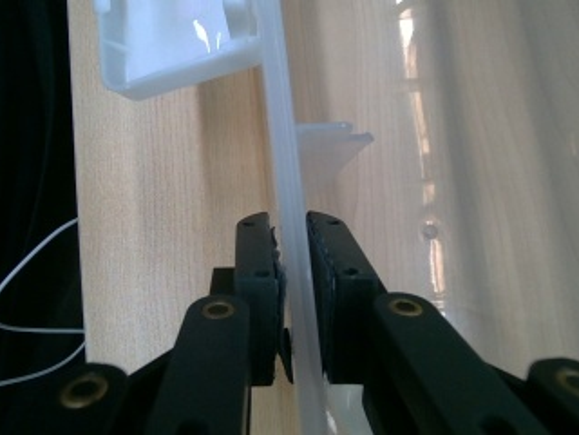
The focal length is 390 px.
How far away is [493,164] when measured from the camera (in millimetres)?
187

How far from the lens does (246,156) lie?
0.175 m

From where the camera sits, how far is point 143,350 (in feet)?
0.533

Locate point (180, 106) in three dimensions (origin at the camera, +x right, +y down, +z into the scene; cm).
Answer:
(-5.0, -5.0, 17.4)

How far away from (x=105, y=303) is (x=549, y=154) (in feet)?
0.687

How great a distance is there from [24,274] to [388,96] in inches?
7.62

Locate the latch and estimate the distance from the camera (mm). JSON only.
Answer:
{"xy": [180, 46], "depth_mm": 99}

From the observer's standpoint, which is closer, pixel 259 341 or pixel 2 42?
pixel 259 341

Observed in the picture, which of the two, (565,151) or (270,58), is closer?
(270,58)

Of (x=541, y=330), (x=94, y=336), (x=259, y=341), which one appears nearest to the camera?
(x=259, y=341)

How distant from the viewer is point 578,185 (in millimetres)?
190

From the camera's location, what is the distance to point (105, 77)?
0.102 meters

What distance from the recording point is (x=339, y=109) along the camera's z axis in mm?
182

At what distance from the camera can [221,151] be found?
0.174 m

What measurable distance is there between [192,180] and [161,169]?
15 mm

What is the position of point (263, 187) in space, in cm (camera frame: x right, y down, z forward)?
(-1.2, -1.3, 17.4)

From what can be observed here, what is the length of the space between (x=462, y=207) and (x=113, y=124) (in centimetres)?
16.1

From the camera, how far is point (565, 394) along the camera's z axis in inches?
1.73
